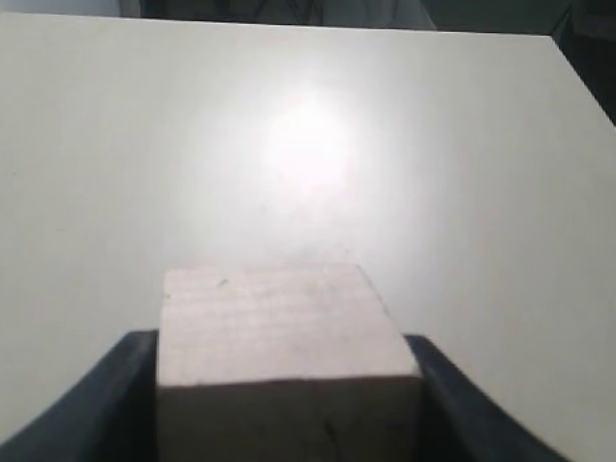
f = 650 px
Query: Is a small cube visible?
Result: Yes
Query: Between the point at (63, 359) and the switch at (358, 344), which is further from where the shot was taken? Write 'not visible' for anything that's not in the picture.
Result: not visible
